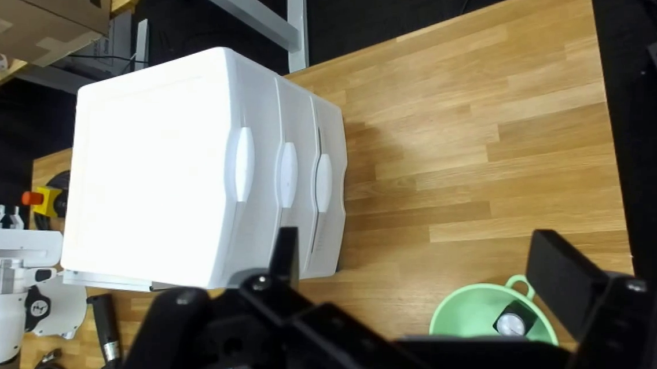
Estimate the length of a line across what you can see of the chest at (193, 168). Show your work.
Real size ≈ 41.8 cm
Edge pixels: (71, 168), (346, 168)
Size in the image = 346 - 71 = 275 px
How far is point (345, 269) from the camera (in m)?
0.703
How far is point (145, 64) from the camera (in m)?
2.317
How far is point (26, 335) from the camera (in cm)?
125.5
